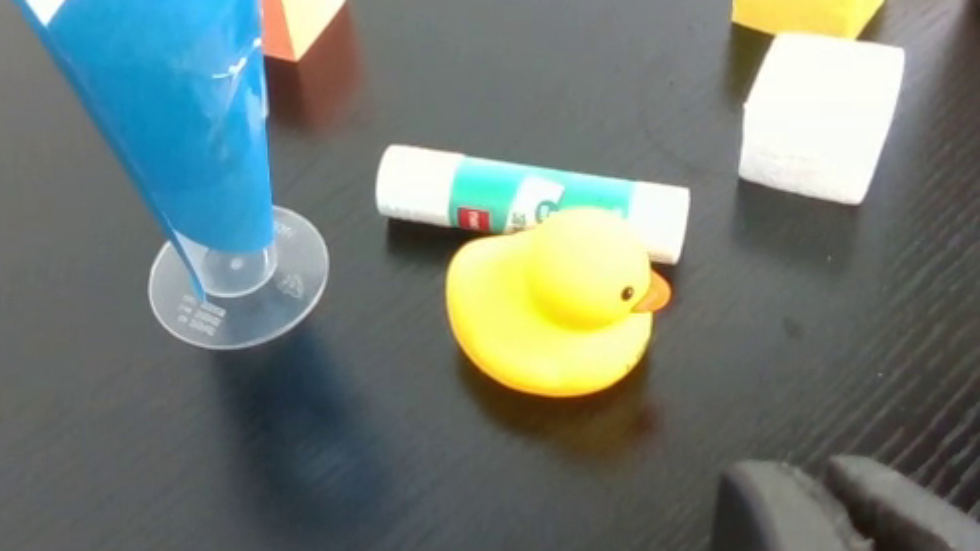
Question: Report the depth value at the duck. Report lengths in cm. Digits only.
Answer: 28.7

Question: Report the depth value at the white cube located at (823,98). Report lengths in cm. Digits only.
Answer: 32.0

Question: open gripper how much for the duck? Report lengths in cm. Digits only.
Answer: 5.2

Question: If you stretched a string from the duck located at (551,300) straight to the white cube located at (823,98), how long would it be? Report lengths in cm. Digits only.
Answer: 9.8

